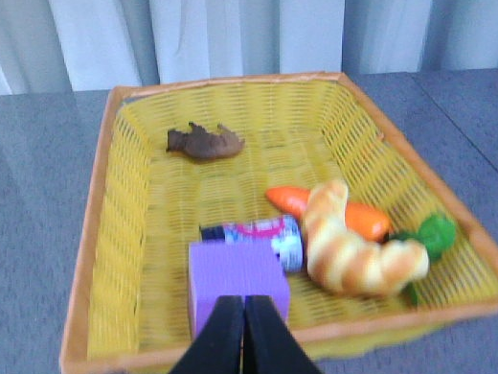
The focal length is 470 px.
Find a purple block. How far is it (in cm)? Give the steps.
Position in the image: (238, 268)
Edge pixels: (190, 290), (287, 280)
Span in pixels = √((287 − 190)² + (290 − 280)²) = 98 px
Real span ≈ 6.4 cm
Distance from the camera = focal length × real span ÷ span in pixels = 470 × 6.4 ÷ 98 = 30.7 cm
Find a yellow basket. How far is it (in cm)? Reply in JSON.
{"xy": [310, 128], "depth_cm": 58.6}
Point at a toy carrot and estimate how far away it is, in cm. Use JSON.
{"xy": [364, 219], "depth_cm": 38.8}
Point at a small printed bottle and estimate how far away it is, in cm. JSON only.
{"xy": [281, 230], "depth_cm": 37.3}
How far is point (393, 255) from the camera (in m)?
0.334
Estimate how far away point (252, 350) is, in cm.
8.7
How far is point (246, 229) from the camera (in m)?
0.374
